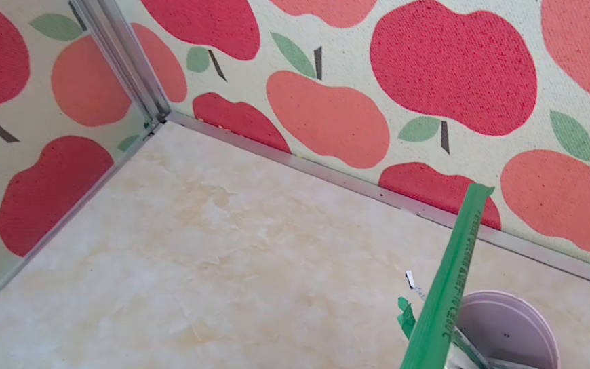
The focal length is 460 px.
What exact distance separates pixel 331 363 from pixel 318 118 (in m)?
0.31

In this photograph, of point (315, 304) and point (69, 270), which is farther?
point (69, 270)

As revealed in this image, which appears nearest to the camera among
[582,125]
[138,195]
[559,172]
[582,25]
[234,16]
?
[582,25]

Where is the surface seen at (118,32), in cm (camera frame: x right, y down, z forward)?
(-23.8, -19.7, 75.8)

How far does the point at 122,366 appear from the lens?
55.6cm

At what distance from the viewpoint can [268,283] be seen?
581 millimetres

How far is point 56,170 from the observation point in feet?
2.50

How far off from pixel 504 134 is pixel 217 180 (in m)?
0.41

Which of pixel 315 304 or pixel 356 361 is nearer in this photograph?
pixel 356 361

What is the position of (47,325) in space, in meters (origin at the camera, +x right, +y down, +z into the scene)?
(-0.286, 0.164, 0.613)

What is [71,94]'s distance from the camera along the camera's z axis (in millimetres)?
756

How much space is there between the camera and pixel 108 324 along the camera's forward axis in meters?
0.59

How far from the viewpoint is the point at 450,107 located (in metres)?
0.50

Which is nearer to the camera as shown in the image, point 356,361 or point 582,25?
point 582,25

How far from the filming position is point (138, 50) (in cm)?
78.2

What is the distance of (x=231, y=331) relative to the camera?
552 millimetres

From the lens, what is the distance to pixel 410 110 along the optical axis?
1.772ft

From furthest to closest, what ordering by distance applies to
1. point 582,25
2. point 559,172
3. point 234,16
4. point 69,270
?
point 69,270
point 234,16
point 559,172
point 582,25

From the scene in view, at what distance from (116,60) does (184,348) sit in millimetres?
436

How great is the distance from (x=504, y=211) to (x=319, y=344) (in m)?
0.28

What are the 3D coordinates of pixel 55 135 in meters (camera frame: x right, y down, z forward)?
(-0.322, -0.057, 0.750)

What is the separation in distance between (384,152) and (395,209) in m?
0.07

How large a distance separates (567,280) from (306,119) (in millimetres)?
402
